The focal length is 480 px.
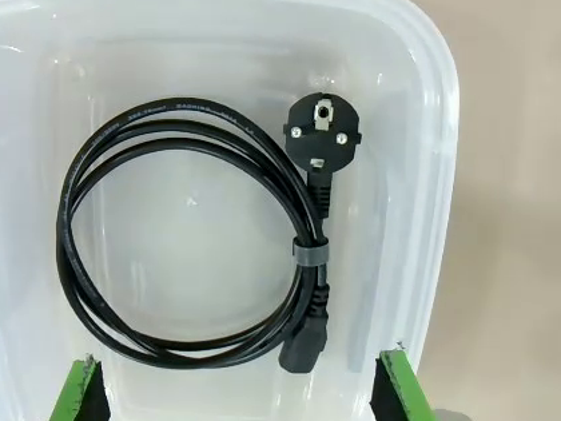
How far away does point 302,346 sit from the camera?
0.914ft

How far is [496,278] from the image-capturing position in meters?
0.297

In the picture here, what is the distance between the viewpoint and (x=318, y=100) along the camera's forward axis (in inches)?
8.41

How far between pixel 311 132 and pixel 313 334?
4.82 inches

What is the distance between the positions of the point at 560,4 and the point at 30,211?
0.335 meters

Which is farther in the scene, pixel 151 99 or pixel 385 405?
pixel 151 99

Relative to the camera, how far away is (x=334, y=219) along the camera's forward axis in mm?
281

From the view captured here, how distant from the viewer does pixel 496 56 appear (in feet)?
0.827

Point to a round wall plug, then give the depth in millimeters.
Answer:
[323, 134], 216 millimeters

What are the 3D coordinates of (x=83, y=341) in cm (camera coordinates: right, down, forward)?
(-13.2, 8.8, 29.8)

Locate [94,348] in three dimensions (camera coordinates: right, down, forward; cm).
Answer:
(-12.5, 9.3, 30.2)

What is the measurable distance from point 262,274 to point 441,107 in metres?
0.165

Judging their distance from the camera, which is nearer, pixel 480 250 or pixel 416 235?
pixel 416 235

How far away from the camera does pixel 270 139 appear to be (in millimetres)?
246

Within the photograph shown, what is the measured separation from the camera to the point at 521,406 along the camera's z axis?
33.4 centimetres

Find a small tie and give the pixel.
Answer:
[310, 253]

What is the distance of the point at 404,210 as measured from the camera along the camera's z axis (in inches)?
7.09

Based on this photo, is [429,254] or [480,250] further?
[480,250]

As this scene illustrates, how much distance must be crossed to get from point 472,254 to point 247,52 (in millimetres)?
183
